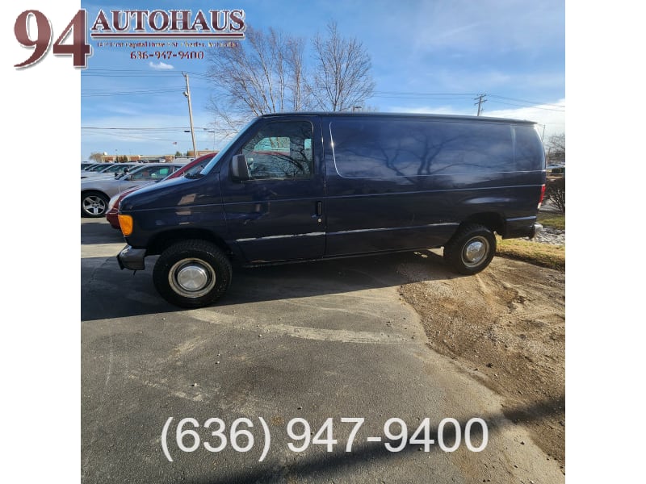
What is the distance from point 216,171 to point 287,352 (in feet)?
6.51

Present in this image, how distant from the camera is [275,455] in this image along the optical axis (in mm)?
1787

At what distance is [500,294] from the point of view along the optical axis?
152 inches

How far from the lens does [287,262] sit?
12.3ft

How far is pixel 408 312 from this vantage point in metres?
3.42

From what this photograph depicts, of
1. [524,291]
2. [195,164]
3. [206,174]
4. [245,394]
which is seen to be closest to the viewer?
[245,394]

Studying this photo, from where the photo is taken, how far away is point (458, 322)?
3.21m

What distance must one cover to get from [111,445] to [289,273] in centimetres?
292

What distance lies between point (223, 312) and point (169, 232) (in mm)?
1045

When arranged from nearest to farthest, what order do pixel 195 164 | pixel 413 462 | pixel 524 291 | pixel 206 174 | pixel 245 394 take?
pixel 413 462, pixel 245 394, pixel 206 174, pixel 524 291, pixel 195 164

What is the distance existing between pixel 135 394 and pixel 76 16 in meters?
3.86

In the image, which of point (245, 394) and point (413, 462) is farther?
point (245, 394)

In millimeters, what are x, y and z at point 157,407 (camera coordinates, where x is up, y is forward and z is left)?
(-1139, 2117, 1139)

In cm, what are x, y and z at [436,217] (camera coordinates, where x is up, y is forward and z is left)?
(33, 411, -151)

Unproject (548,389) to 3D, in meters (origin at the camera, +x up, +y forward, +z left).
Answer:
(-1.09, 2.28, -1.67)

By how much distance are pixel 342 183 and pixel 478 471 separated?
2.79m

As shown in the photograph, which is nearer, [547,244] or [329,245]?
[329,245]

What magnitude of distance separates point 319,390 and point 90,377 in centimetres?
182

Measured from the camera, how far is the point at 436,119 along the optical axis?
397cm

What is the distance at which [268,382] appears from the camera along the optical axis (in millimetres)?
2348

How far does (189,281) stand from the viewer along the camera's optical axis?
3.42 meters

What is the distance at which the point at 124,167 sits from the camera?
1753 centimetres

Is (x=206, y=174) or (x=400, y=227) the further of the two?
(x=400, y=227)
